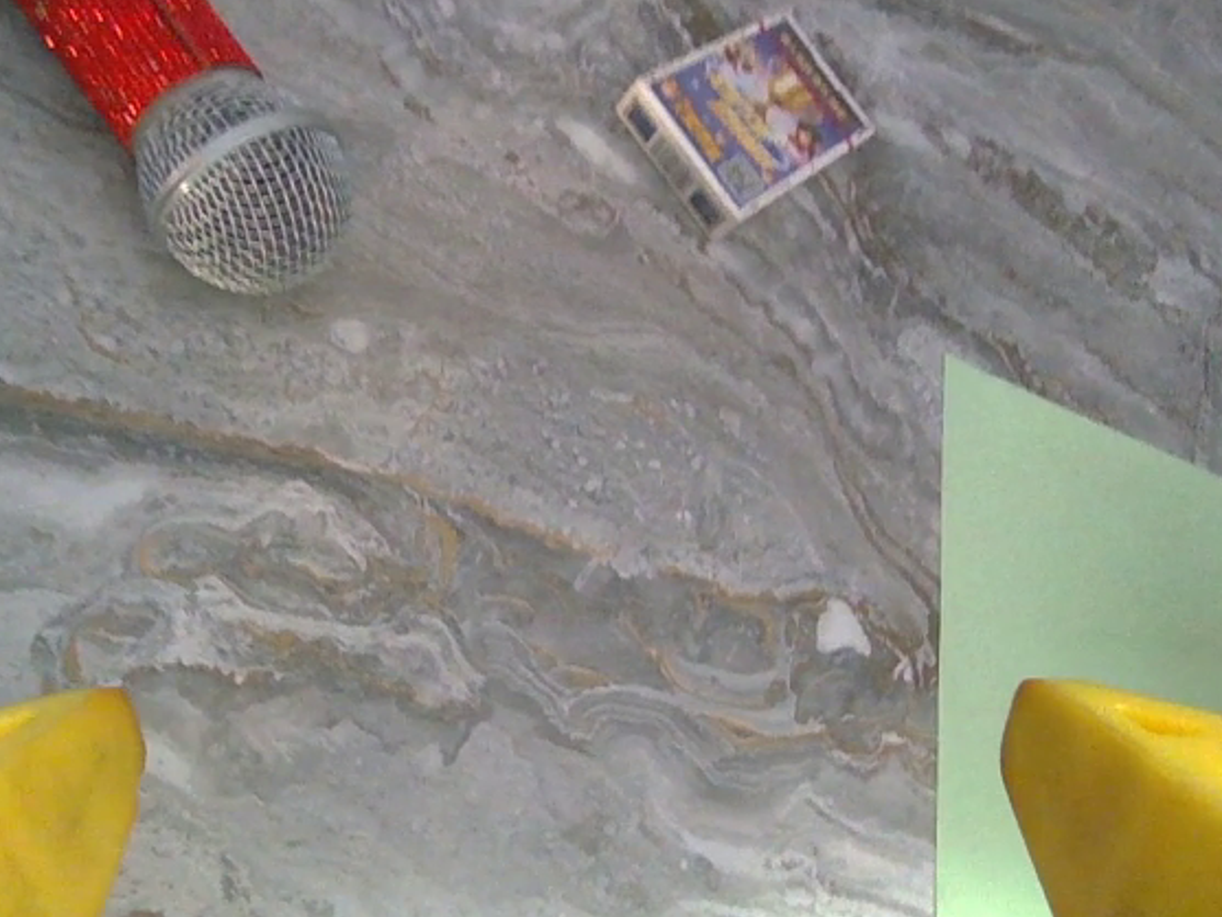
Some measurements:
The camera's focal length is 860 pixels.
Give the pixel coordinates of the red glittery microphone.

(172, 80)

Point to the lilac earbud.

I can't find the lilac earbud in this picture.

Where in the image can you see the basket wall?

The camera can't see the basket wall from here.

